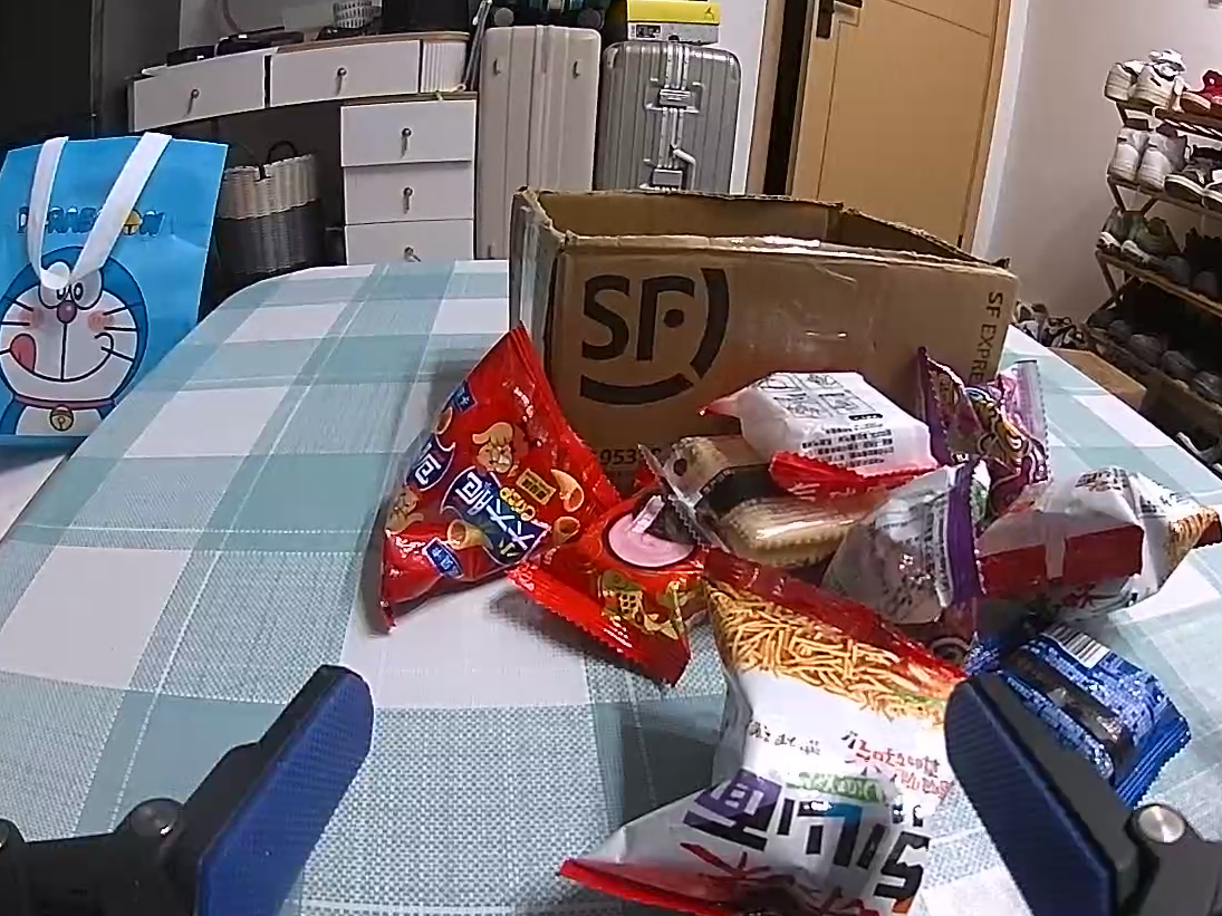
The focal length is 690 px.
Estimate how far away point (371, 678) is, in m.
0.232
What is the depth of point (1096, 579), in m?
0.224
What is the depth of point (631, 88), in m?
1.992
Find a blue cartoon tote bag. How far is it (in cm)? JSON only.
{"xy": [78, 277], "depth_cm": 47.6}
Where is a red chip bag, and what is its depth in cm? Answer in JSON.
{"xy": [624, 584], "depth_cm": 25.1}
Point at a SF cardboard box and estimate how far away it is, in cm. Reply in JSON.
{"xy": [655, 307], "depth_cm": 29.0}
